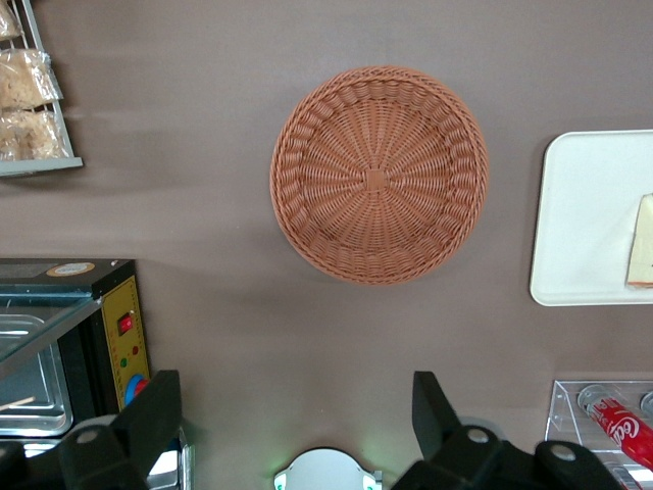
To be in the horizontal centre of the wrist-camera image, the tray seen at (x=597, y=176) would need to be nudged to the left.
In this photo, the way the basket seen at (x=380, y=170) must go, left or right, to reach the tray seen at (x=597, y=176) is right.
